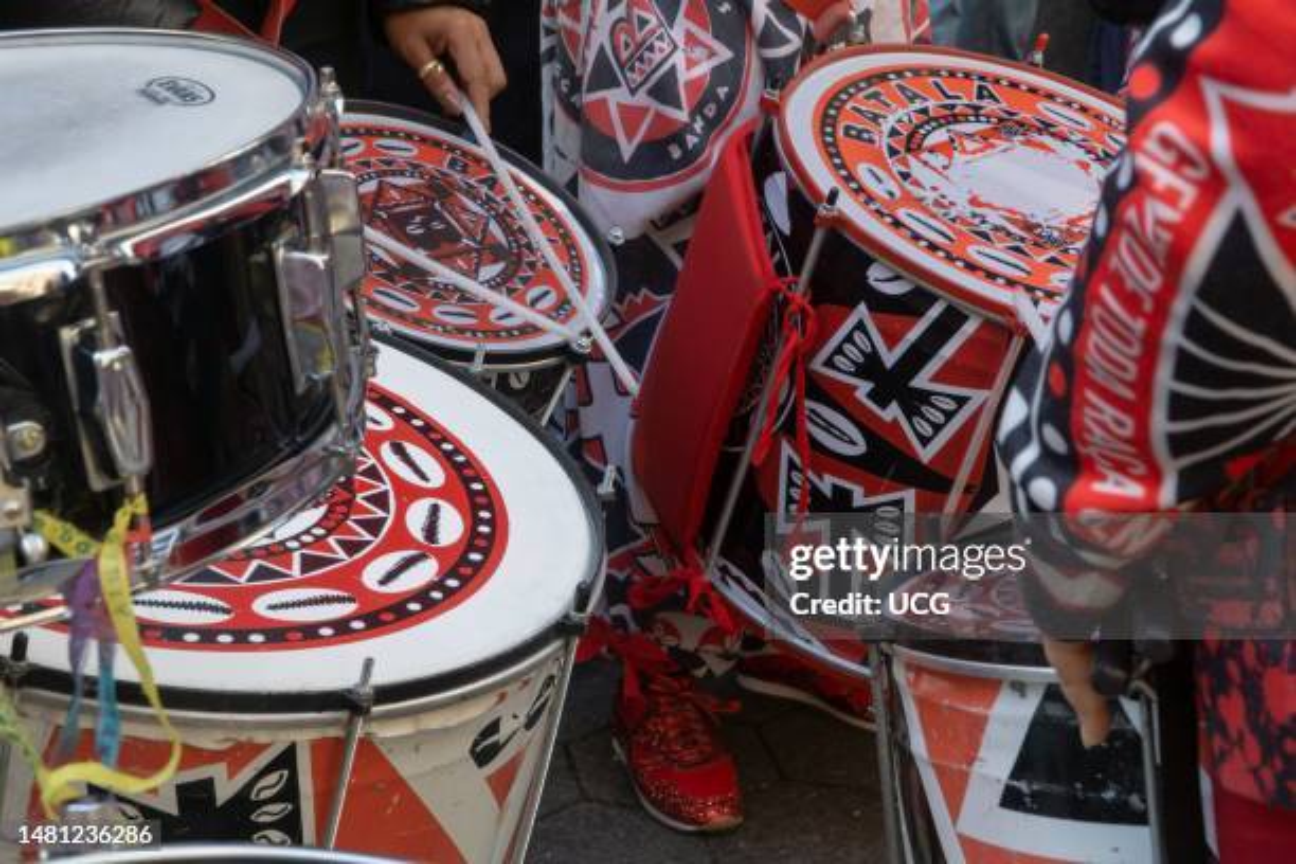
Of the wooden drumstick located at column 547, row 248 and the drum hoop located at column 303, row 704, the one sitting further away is the wooden drumstick.
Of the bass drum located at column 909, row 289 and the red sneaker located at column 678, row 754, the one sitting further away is the red sneaker.
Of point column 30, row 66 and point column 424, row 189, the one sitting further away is point column 424, row 189.
